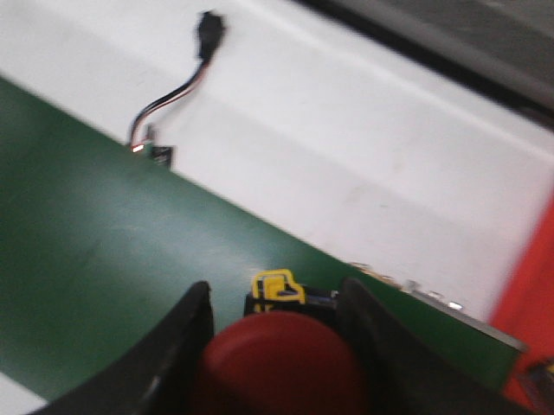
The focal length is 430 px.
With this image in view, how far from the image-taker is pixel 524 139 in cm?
33.8

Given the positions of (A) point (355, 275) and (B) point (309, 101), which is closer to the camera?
(A) point (355, 275)

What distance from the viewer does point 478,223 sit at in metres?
0.324

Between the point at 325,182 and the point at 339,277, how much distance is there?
102mm

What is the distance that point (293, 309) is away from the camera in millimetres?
151

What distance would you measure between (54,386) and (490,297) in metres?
0.290

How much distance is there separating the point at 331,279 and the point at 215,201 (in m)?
0.085

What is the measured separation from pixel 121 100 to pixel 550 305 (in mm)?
360

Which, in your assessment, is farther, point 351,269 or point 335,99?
point 335,99

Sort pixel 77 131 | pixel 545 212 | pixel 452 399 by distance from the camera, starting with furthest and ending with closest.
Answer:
1. pixel 545 212
2. pixel 77 131
3. pixel 452 399

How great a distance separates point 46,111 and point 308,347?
10.22 inches

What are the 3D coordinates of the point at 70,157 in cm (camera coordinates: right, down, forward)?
(-12.9, -2.5, 27.1)

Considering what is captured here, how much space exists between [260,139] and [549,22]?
20.3 centimetres

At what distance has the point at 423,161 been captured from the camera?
0.336 meters

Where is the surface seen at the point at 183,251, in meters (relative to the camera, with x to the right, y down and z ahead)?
(-0.055, 0.032, 0.258)

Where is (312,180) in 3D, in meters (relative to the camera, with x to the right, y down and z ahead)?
(0.030, -0.014, 0.334)

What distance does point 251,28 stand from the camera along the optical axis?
363 millimetres

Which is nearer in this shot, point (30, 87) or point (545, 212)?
point (545, 212)

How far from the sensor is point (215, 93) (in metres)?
0.351

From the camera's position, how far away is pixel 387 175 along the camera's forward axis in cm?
33.4

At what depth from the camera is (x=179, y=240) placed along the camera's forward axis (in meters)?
0.259

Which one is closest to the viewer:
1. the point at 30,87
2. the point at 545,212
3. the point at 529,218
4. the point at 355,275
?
the point at 355,275

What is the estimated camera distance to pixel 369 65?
35.4 centimetres
